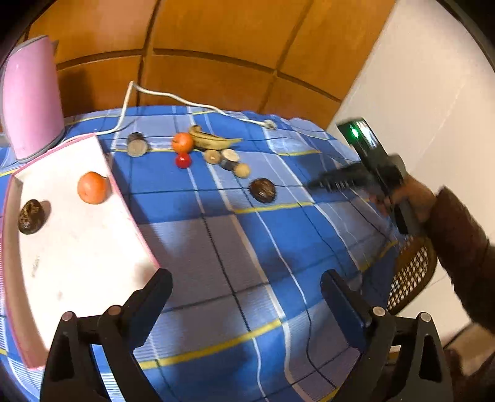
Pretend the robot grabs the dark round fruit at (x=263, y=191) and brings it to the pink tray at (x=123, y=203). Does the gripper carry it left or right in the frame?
left
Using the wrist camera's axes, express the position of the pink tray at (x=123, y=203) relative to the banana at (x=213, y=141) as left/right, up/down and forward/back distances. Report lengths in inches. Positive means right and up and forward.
[-3.1, -4.5, -5.1]
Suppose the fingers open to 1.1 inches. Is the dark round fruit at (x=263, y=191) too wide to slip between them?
yes
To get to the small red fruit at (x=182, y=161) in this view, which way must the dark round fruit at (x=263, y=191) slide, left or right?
left
